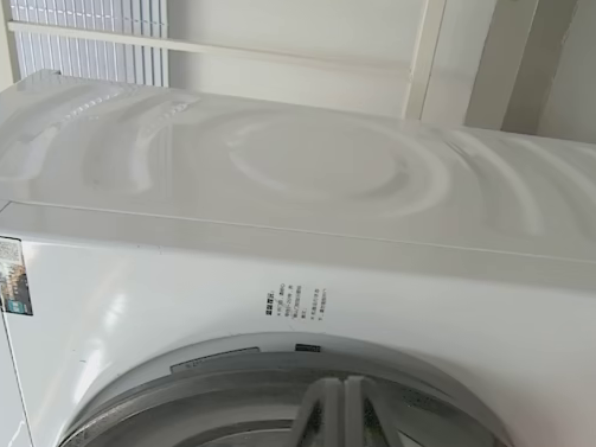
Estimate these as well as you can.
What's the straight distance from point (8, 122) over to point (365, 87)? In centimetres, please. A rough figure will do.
80 centimetres
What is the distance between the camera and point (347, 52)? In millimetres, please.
1240 millimetres
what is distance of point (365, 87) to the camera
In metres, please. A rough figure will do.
1.26 metres
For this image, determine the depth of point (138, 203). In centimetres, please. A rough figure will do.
49 centimetres
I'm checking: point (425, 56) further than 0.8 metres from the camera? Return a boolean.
true
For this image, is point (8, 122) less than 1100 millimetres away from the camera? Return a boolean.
true
